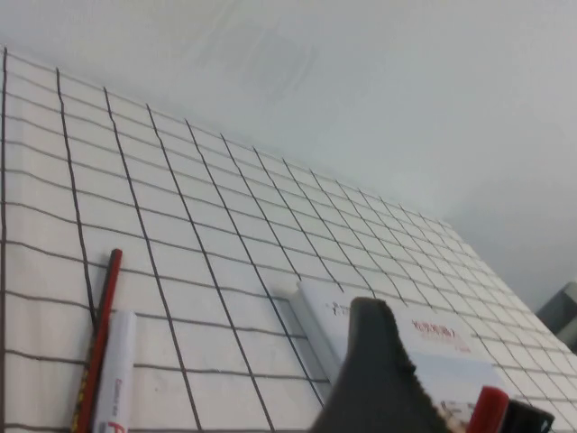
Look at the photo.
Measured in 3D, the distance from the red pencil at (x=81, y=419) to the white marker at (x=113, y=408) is 0.5 in.
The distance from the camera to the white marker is 9.5 in.
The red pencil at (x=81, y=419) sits 9.3 in from the camera.
